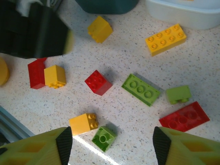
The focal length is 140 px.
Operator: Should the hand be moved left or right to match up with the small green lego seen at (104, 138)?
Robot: left
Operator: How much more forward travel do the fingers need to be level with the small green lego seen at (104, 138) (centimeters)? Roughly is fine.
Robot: 10
